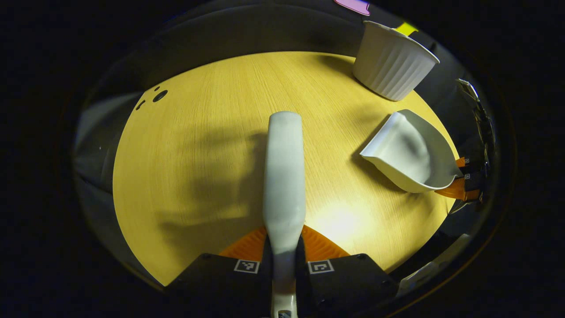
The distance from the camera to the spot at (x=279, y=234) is 9.5 centimeters.
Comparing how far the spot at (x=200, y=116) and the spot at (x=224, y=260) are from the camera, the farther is the spot at (x=200, y=116).
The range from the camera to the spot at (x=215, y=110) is 22.8 centimeters.
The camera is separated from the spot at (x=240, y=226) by 16.8 centimeters.
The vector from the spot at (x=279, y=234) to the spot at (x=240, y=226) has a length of 9.9 centimeters.
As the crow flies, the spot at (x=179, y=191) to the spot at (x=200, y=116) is 15.9 centimeters.
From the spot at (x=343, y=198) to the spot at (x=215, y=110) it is 27.7 centimeters.
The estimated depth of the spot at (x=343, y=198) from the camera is 18.5 centimeters.
